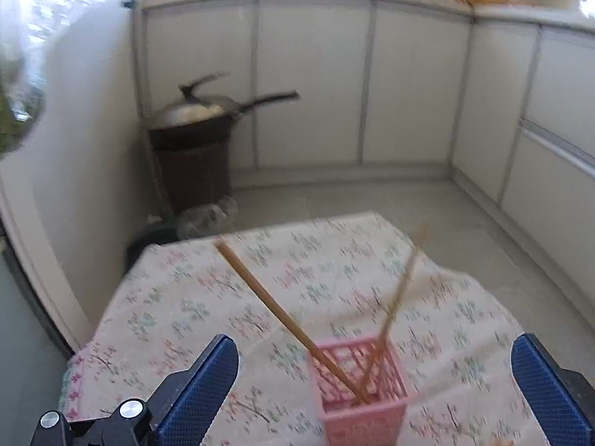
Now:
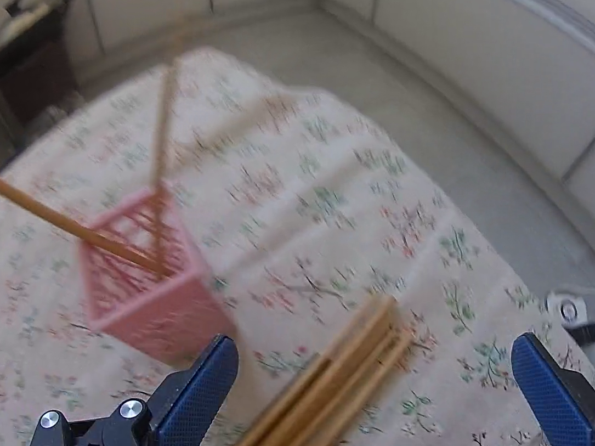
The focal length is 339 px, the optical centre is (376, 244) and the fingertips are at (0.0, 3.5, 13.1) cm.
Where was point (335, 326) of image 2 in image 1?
out of view
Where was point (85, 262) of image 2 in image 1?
[314, 371]
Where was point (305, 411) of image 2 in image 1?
out of view
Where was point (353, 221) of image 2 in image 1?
[489, 385]
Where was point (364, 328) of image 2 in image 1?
out of view
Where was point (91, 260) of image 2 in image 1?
[316, 370]
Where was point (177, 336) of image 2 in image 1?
[355, 438]
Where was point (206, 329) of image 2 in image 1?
[376, 439]
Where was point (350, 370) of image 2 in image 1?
out of view
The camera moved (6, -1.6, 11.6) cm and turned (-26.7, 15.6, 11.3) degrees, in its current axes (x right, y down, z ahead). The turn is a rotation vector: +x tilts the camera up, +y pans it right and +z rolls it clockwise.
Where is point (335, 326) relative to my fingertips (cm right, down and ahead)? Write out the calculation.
In image 1: out of view, so can't triangulate
Depth ≈ 25.8 cm
Right of the camera ≈ -3.2 cm
Down from the camera ≈ 6.4 cm
Offset = (right, down, depth) - fingertips = (-3.2, 6.4, 25.8) - (0.0, 3.5, 13.1) = (-3.2, 2.9, 12.7) cm
If I closed now, would that point be between the fingertips? no
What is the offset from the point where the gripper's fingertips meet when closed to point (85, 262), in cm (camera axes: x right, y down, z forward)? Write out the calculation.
In image 1: (314, 371)
Lens distortion: too large to triangulate
Depth ≈ 14.7 cm
Right of the camera ≈ -17.5 cm
Down from the camera ≈ 1.1 cm
Offset = (right, down, depth) - fingertips = (-17.5, 1.1, 14.7) - (0.0, 3.5, 13.1) = (-17.5, -2.4, 1.6) cm
If I closed now, would that point be between the fingertips? no
